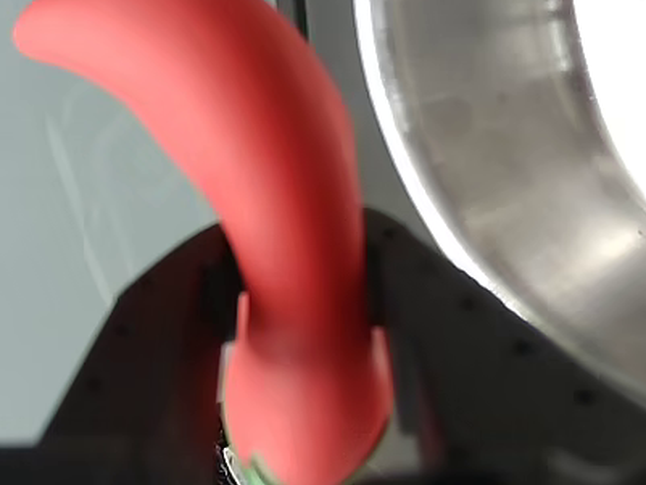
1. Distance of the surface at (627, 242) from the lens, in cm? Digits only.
25.9
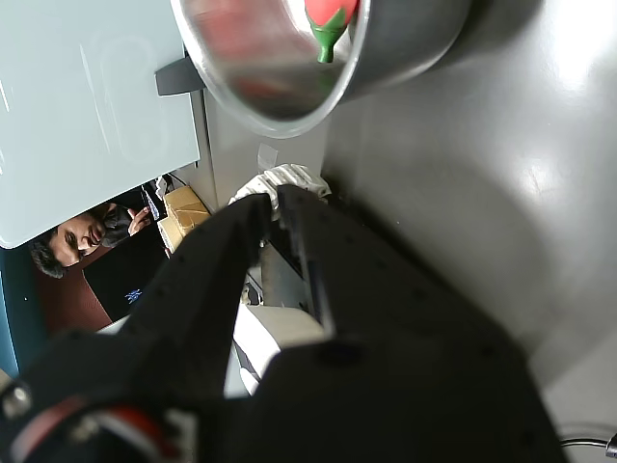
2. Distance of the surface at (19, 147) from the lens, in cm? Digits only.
43.2
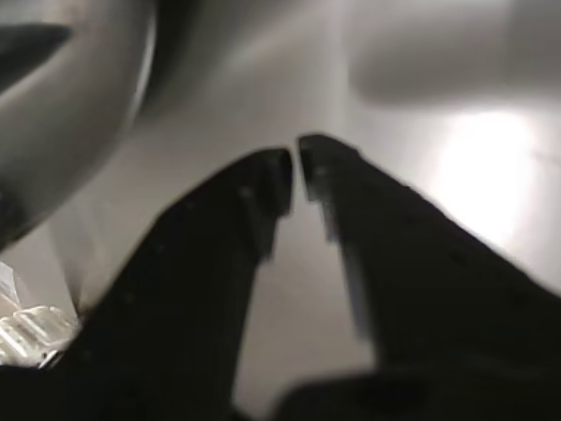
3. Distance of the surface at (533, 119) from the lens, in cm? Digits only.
11.0
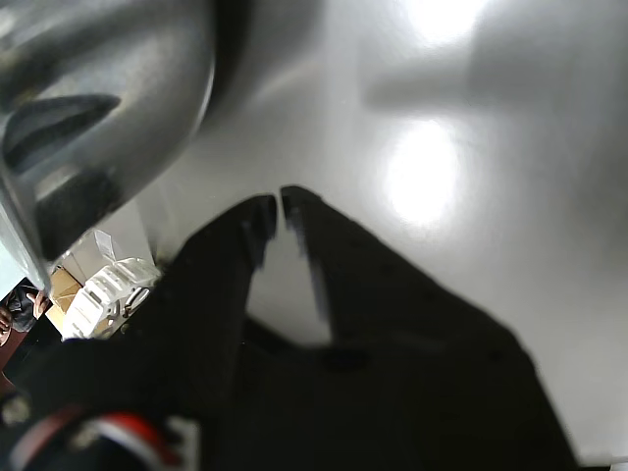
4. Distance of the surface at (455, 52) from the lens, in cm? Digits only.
10.1
